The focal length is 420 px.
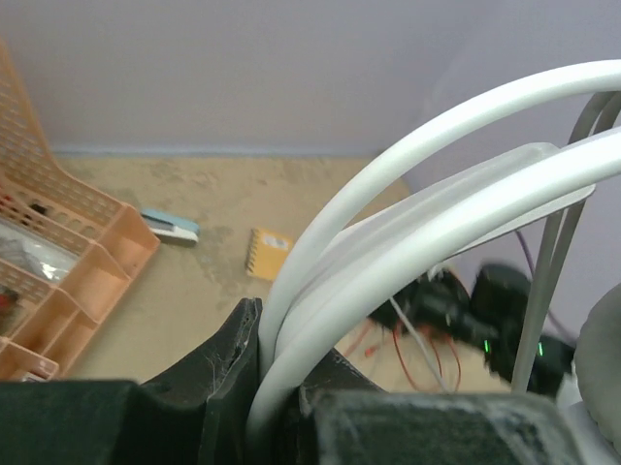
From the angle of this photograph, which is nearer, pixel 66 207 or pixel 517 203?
pixel 517 203

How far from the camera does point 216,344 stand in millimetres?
98

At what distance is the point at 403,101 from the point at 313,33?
331 mm

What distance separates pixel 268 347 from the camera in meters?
0.097

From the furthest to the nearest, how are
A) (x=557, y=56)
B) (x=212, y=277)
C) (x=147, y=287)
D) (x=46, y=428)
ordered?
(x=557, y=56), (x=212, y=277), (x=147, y=287), (x=46, y=428)

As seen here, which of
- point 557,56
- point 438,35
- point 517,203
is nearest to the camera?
point 517,203

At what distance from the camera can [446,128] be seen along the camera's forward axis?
0.088 metres

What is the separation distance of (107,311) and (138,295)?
0.249 feet

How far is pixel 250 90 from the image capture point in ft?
2.602

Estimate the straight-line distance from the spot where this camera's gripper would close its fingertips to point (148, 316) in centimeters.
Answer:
54.5

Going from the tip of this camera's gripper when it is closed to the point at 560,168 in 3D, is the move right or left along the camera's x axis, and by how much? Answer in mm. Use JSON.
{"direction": "right", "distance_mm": 52}

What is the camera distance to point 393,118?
103.7 centimetres

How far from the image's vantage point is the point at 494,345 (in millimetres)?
518

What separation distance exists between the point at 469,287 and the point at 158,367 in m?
0.698

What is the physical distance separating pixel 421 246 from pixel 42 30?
69.2 centimetres

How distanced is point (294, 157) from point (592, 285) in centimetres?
65.1

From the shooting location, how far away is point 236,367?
0.279ft

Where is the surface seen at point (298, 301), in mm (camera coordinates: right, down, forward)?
(-3, 16, 96)

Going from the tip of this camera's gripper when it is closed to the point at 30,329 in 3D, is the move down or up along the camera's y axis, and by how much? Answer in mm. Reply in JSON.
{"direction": "down", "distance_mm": 93}

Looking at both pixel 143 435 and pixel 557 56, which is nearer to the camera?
pixel 143 435

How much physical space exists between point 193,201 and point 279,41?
0.330 metres

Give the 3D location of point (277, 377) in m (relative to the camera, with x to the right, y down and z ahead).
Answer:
(-0.006, 0.028, 0.081)

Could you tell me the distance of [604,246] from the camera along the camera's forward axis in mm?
729

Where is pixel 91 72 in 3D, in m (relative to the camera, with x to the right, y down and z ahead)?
(-0.344, -0.252, 0.641)

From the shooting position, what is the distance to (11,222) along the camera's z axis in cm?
57.8

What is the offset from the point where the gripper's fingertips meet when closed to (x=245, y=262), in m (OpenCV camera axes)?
(-0.106, 0.028, 0.611)

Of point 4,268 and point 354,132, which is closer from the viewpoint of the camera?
point 4,268
